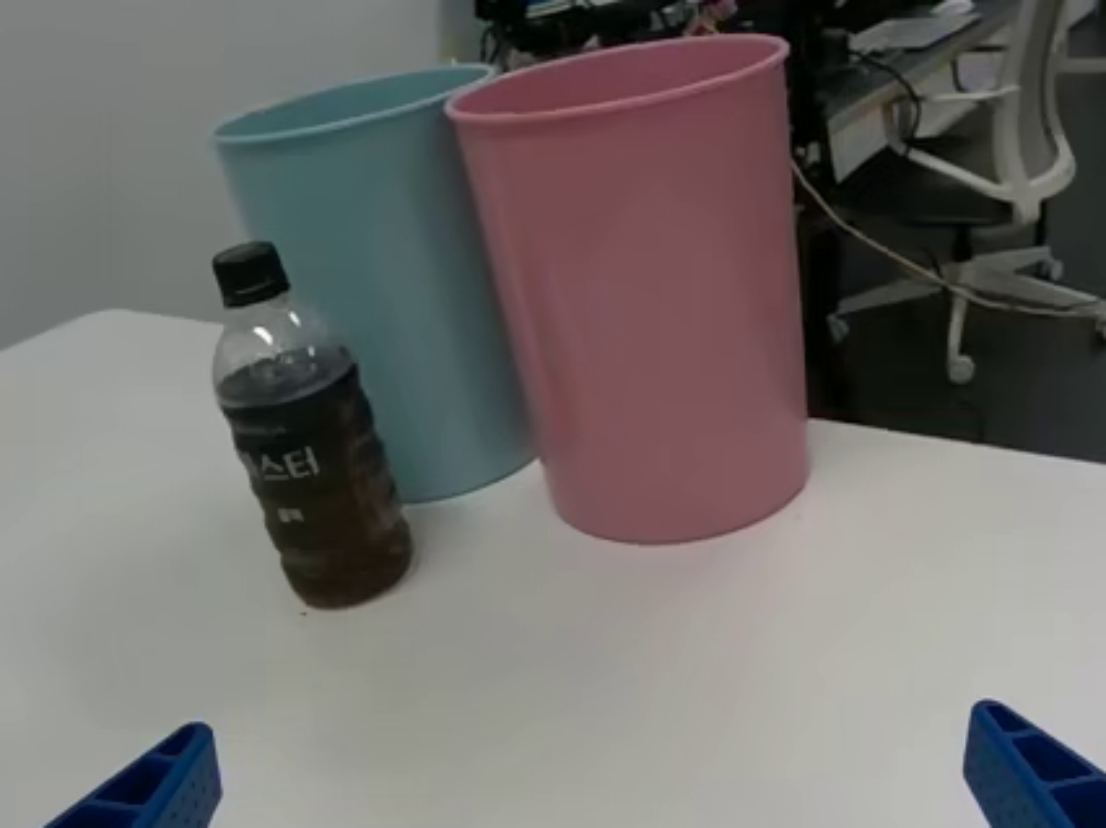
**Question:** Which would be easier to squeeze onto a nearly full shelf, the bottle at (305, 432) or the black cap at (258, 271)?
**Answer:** the black cap

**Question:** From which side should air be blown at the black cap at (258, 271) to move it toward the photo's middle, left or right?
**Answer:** left

